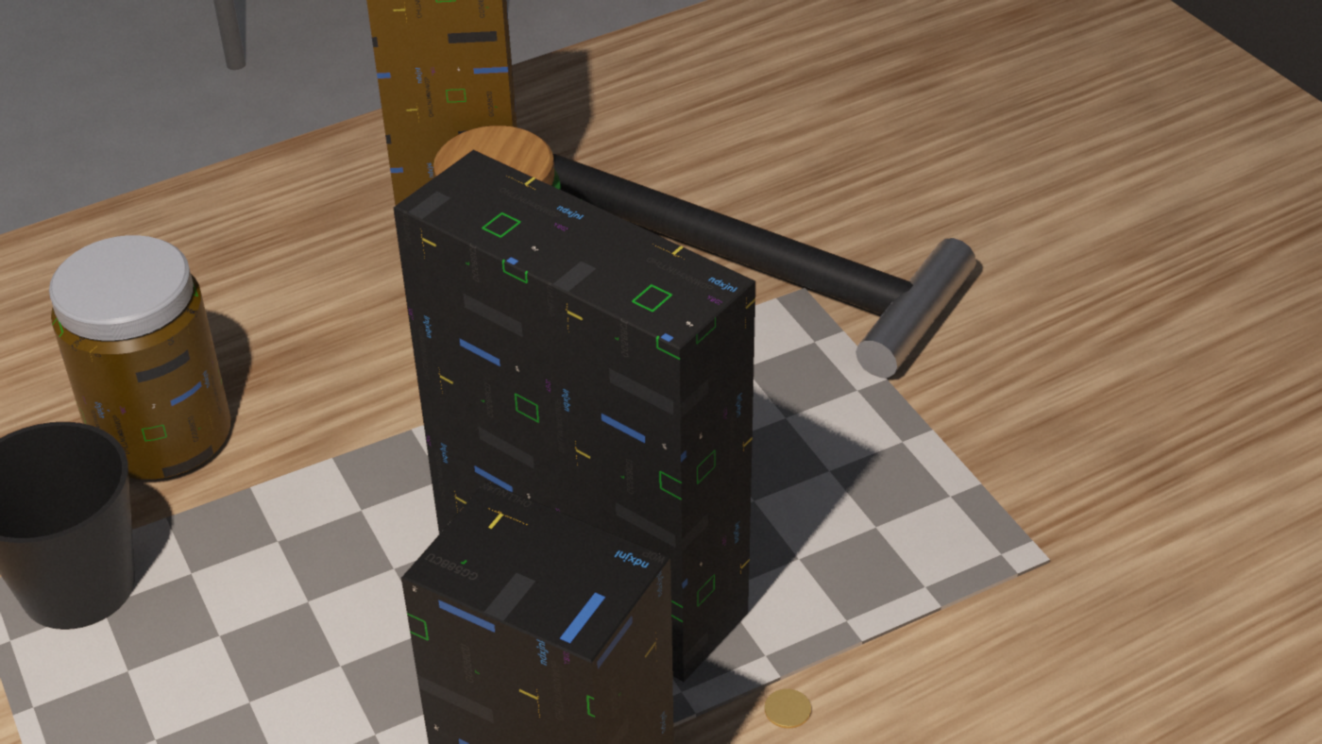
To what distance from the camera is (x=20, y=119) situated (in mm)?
2667

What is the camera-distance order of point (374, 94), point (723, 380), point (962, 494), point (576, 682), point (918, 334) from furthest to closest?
1. point (374, 94)
2. point (918, 334)
3. point (962, 494)
4. point (723, 380)
5. point (576, 682)

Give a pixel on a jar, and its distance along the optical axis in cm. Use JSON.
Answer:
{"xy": [141, 352], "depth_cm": 100.3}

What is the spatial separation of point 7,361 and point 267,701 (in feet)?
1.066

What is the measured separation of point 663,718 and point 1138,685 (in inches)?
10.08

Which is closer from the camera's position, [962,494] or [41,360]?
[962,494]

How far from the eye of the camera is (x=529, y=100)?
134.0cm

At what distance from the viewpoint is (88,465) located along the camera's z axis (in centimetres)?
99.8

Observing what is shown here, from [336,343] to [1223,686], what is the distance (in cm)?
54.7

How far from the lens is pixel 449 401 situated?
945mm

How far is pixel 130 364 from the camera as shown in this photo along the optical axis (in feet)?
3.303

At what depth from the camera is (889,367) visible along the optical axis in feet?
3.647

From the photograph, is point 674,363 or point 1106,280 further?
point 1106,280

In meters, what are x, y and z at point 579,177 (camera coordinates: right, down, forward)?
(-0.053, -0.126, 1.230)

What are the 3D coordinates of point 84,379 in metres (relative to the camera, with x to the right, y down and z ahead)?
(-0.309, 0.004, 1.020)

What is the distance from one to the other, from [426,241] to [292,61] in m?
1.972

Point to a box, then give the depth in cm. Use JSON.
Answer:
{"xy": [586, 377], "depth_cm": 85.9}

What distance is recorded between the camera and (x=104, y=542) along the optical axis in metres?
0.954

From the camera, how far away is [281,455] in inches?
42.72
